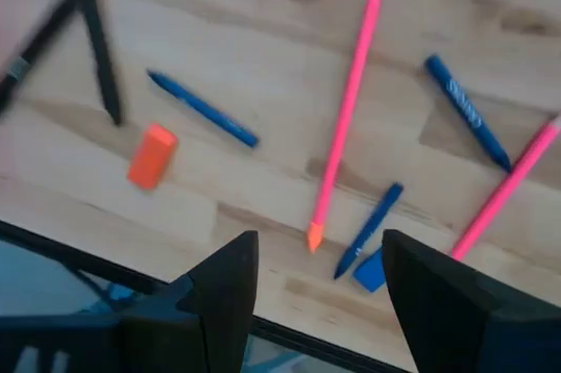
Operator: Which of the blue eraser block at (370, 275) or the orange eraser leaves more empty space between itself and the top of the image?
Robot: the blue eraser block
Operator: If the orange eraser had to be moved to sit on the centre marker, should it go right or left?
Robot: right
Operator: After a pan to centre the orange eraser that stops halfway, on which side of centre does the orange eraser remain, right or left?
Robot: left
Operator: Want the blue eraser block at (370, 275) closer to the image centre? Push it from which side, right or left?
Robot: right
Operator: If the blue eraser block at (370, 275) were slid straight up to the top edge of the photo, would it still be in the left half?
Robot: no
